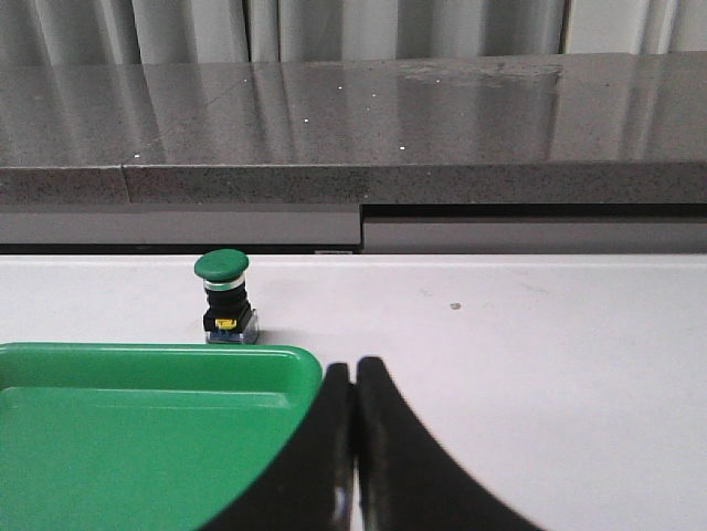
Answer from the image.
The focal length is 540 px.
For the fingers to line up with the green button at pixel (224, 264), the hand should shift 9.1 centimeters left.
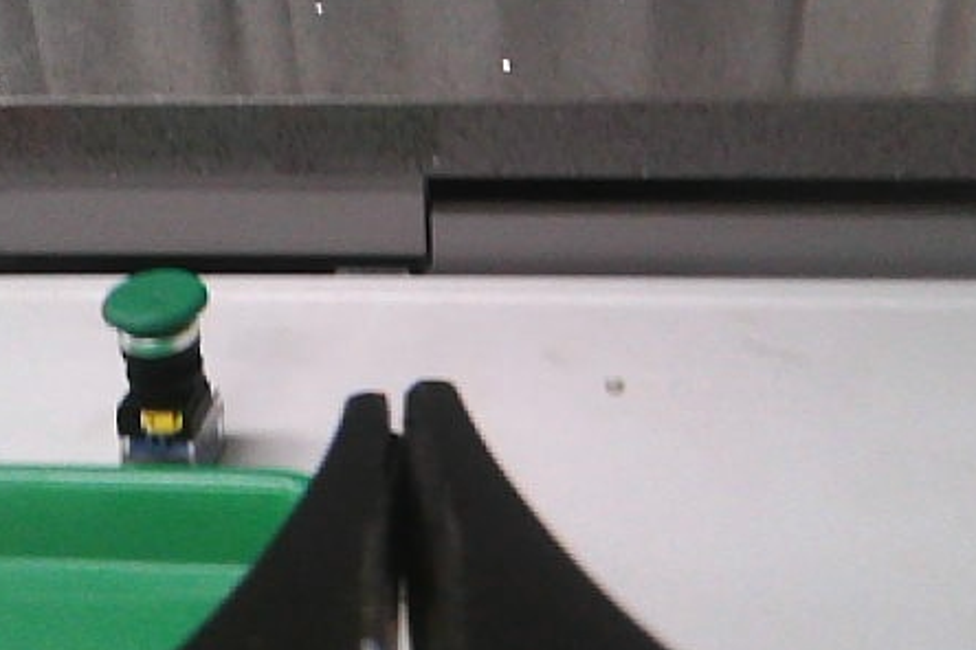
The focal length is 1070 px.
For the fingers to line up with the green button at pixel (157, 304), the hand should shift 8.7 centimeters left.
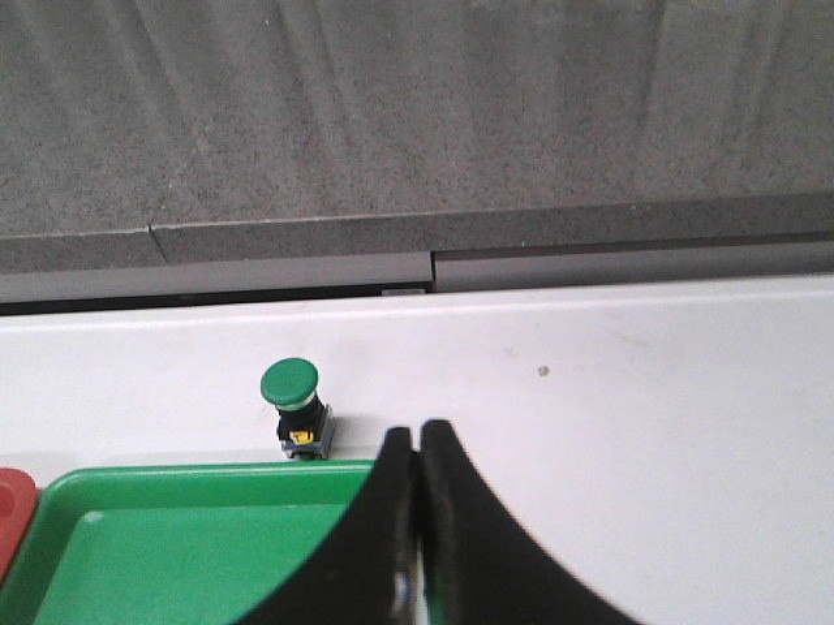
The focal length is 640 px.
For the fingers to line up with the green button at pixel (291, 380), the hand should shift 8.2 centimeters left.
